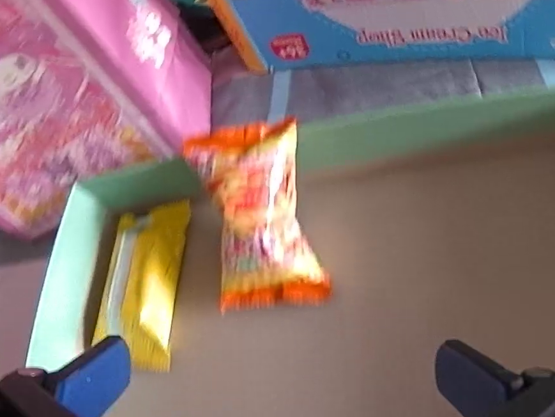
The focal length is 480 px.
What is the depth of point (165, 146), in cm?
33.5
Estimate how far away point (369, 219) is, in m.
0.28
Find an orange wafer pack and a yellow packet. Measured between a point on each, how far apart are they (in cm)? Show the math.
Orange wafer pack: pixel (247, 165), depth ≈ 25.7 cm
Yellow packet: pixel (136, 307), depth ≈ 29.7 cm
Offset in the image plane ≈ 11.4 cm
Depth offset = 29.7 − 25.7 = 4.0 cm
Distance = √(offset in the image plane² + depth offset²) = √(11.4² + 4.0²) = 12.1 cm
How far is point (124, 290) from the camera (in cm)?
31.0
